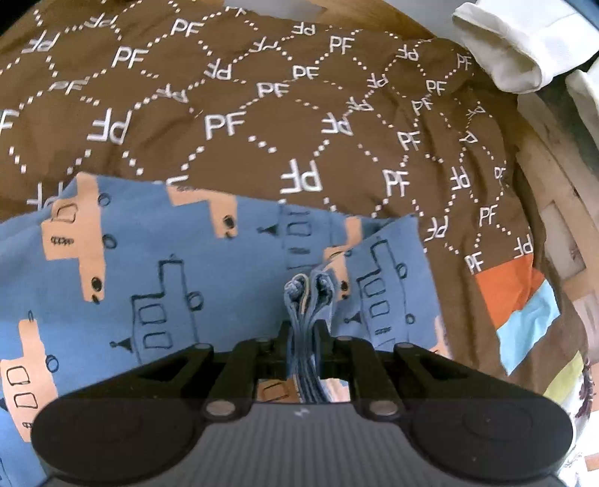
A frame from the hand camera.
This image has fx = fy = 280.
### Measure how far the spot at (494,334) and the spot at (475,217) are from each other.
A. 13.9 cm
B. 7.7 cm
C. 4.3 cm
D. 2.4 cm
A

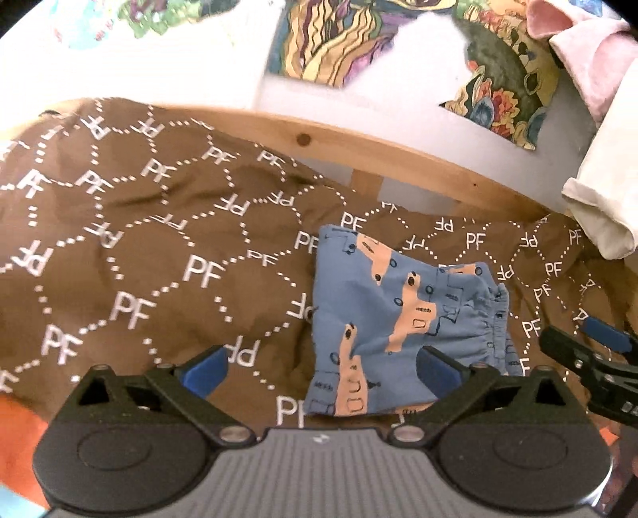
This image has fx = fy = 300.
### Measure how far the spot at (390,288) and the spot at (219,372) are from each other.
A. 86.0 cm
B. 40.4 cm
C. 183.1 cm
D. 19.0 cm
D

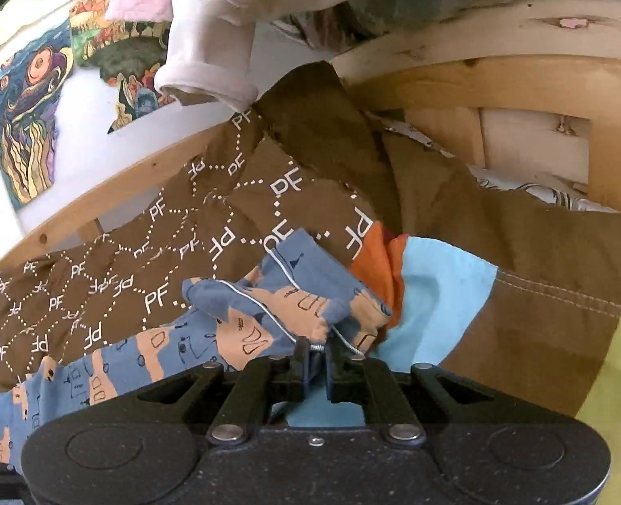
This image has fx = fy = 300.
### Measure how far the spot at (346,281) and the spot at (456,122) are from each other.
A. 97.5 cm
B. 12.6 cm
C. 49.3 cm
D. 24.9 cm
D

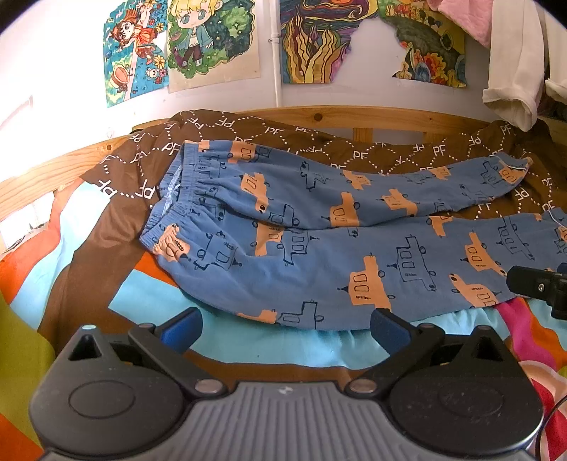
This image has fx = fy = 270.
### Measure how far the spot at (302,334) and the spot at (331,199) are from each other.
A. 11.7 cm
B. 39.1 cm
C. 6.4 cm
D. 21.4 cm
D

